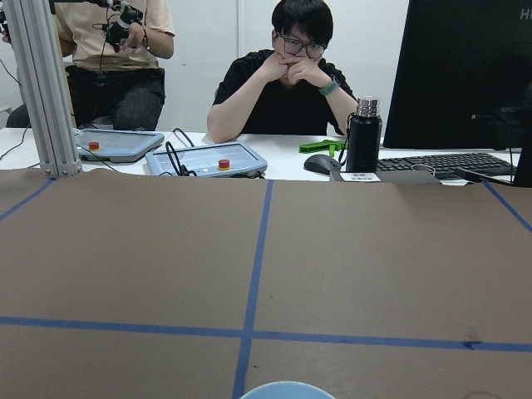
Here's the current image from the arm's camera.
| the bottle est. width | 71 mm |
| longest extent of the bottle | 167 mm |
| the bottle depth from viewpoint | 842 mm |
